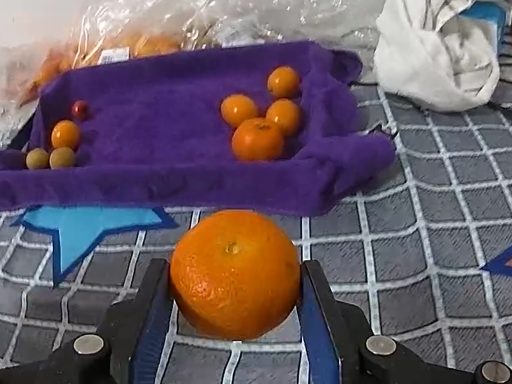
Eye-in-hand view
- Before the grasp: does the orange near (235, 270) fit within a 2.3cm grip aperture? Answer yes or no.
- no
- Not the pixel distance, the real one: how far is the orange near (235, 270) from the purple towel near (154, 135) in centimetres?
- approx. 30.7cm
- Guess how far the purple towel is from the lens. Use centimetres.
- approx. 39.3cm
